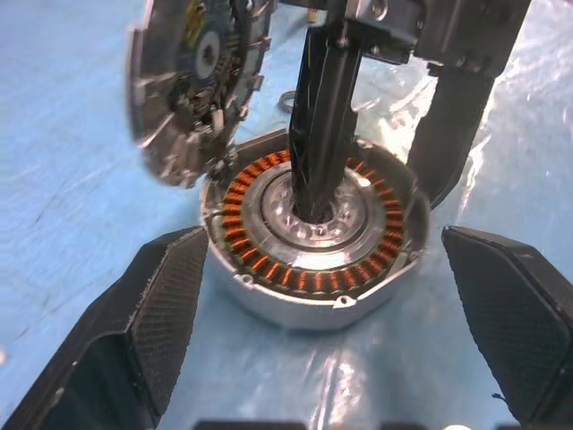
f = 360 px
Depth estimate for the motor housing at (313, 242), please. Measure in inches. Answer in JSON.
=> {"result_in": 5.2}
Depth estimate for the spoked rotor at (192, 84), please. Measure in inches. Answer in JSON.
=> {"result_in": 4.2}
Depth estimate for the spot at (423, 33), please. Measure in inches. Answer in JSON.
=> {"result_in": 3.8}
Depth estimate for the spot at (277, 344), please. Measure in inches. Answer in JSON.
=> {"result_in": 5.3}
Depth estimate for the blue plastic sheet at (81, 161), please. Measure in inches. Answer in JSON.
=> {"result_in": 7.8}
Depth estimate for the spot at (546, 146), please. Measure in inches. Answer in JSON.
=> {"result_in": 8.3}
